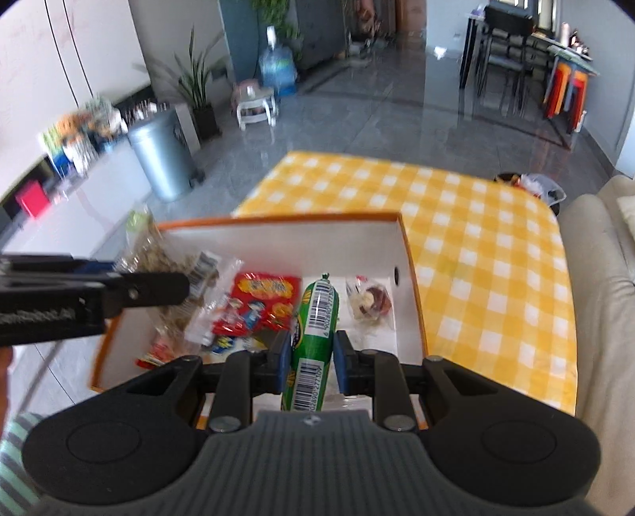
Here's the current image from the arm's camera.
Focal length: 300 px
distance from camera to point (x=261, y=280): 36 cm
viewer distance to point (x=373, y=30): 341 cm
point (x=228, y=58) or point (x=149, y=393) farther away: point (x=228, y=58)
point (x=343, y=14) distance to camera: 244 cm
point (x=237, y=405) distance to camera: 6 cm
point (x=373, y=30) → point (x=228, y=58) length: 309 cm
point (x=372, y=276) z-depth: 36 cm
